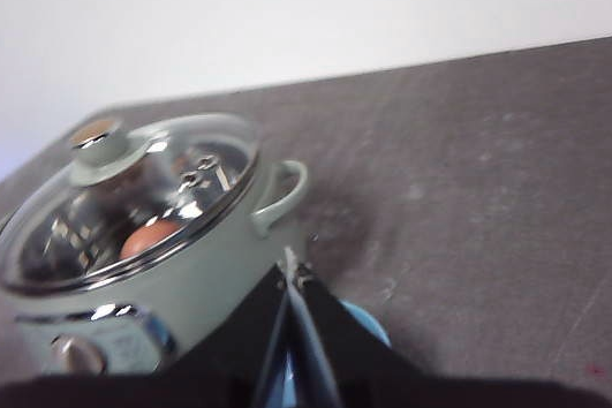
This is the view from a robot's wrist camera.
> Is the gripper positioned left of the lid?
Nope.
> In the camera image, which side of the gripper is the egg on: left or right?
Left.
